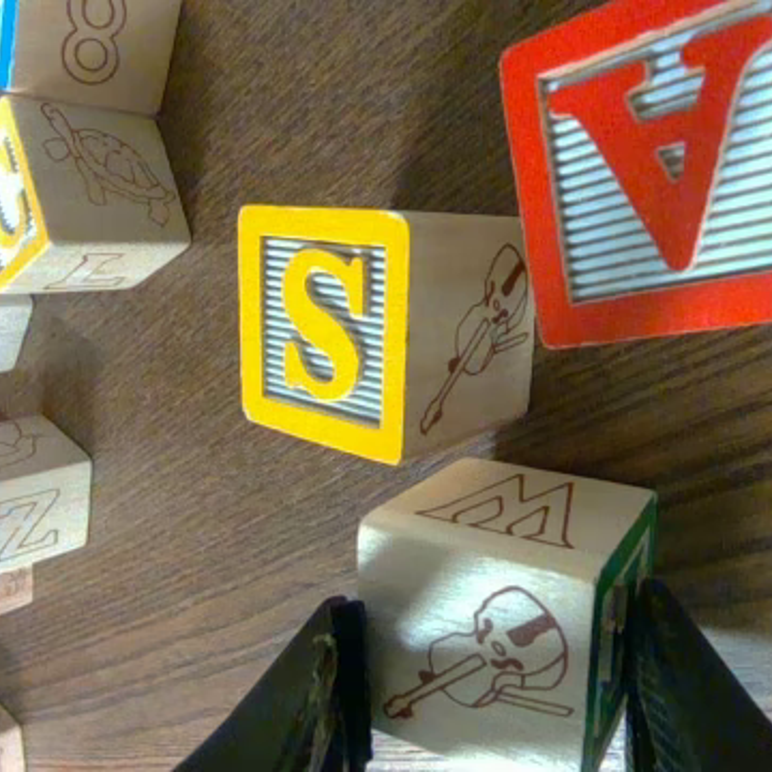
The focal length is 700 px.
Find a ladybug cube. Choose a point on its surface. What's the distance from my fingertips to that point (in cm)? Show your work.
Where the fingertips would meet: at (472, 634), depth ≈ 9.5 cm
Ladybug cube: at (71, 194), depth ≈ 13.3 cm
Ahead = object depth - fingertip depth = 13.3 - 9.5 = 3.8 cm
Right of the fingertips ≈ -7.8 cm
Down from the fingertips ≈ -7.1 cm
Total distance = √(ahead² + right² + down²) = √(3.8² + (-7.8)² + (-7.1)²) = 11.2 cm
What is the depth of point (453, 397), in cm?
9.1
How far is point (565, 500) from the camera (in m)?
0.10
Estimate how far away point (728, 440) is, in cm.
9.3
